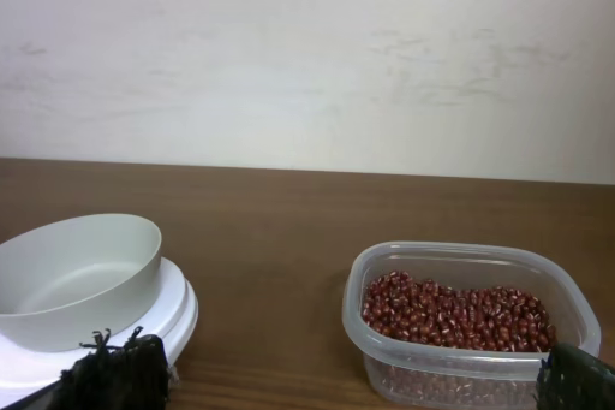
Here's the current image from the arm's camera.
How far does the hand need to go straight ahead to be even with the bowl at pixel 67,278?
The bowl at pixel 67,278: 7.6 in.
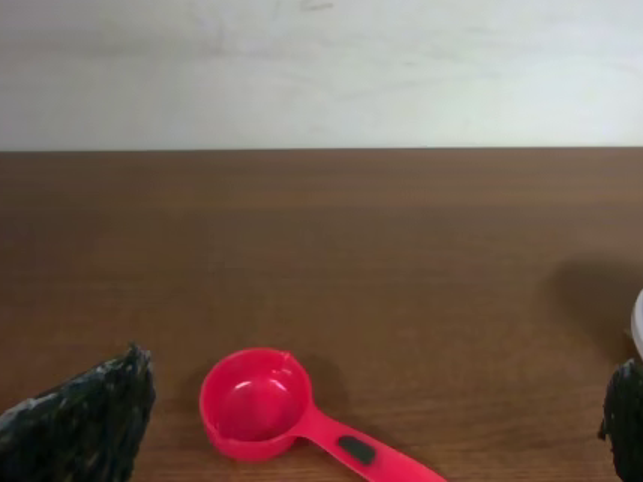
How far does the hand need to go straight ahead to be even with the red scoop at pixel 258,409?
The red scoop at pixel 258,409: 5.1 in.
